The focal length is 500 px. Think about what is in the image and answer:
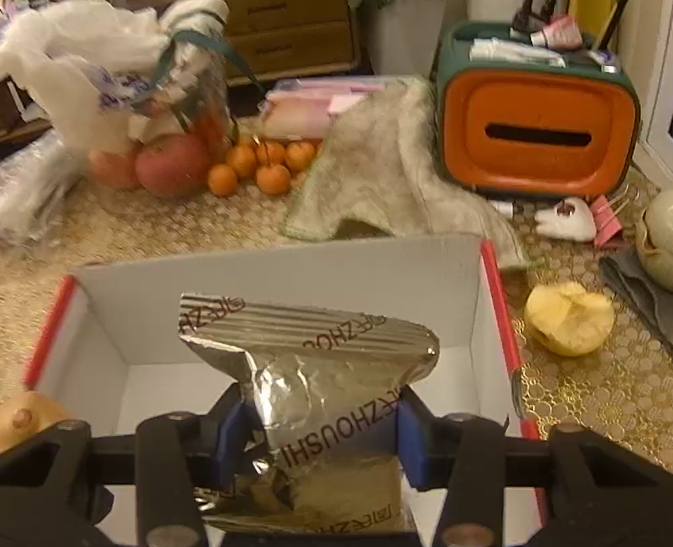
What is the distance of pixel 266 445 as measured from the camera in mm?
118

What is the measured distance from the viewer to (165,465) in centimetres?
7.3

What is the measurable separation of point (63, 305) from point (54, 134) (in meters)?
0.381

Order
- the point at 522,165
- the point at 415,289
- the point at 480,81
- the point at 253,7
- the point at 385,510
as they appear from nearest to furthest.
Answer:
the point at 385,510
the point at 415,289
the point at 480,81
the point at 522,165
the point at 253,7

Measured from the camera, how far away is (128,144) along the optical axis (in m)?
0.509

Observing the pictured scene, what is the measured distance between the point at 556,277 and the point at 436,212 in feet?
0.393

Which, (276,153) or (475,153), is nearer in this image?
(475,153)

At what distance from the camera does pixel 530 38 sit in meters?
0.424

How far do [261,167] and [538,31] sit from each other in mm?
332

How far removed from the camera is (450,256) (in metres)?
0.301

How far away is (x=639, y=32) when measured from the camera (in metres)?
1.158

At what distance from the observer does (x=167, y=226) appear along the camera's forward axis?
0.514 m

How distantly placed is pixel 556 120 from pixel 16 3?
2080 mm

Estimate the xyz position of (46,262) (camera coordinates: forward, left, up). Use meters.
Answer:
(0.498, 0.326, 0.013)

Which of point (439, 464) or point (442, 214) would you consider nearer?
point (439, 464)

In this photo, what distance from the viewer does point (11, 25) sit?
35.4 cm

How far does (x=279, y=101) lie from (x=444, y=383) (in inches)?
15.46

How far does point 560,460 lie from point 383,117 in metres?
0.465

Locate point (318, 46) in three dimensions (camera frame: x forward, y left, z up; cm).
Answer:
(149.2, 5.4, 72.6)

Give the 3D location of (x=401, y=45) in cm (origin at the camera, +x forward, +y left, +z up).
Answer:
(153.5, -21.8, 75.5)

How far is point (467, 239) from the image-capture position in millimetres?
290

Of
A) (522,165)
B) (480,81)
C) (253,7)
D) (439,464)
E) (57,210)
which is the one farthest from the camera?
(253,7)

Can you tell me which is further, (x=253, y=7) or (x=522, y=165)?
(x=253, y=7)
